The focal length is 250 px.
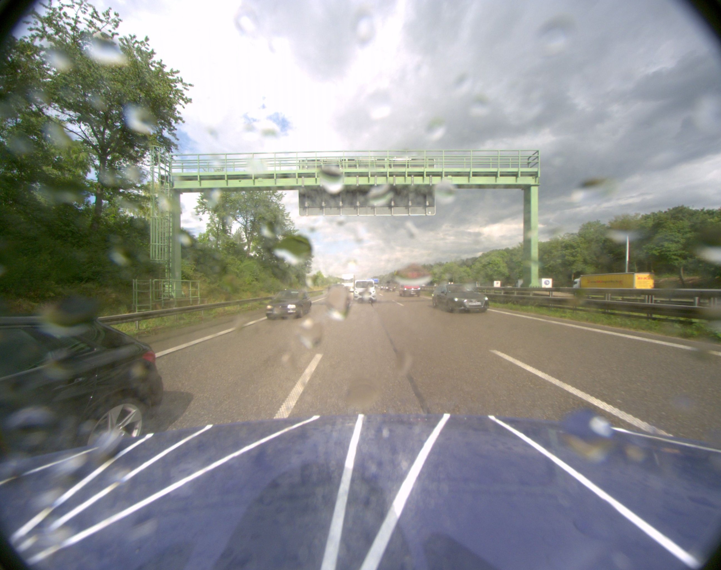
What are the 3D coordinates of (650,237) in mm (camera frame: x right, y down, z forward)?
(59735, -10421, 52412)

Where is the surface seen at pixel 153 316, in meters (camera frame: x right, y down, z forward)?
(-8.26, 1.15, 10.05)

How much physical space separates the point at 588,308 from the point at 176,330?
648 inches

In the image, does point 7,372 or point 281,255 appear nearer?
point 7,372

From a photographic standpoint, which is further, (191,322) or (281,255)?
(281,255)

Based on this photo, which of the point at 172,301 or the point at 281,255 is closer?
the point at 172,301

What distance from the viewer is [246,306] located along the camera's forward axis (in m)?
18.9

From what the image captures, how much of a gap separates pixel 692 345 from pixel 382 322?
854 cm

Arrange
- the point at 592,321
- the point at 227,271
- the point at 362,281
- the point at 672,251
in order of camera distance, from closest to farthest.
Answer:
the point at 592,321
the point at 362,281
the point at 227,271
the point at 672,251

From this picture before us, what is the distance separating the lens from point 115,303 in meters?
12.3

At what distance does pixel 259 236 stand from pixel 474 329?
39.8 m

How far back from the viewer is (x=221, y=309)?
1563 centimetres

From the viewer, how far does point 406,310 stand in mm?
15562

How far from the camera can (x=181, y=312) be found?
1155 centimetres

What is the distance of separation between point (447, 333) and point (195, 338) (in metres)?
8.46

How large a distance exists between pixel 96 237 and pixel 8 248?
5.78 metres

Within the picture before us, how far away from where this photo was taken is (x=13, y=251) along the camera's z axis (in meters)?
10.2

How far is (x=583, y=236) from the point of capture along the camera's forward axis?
7889 centimetres

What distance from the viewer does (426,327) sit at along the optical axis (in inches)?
365

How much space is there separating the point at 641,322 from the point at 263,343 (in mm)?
11158

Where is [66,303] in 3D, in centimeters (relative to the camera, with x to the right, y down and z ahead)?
(-1247, 65, 1070)

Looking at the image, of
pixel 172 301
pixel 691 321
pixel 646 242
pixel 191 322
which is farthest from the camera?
pixel 646 242

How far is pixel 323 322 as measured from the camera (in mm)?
11284
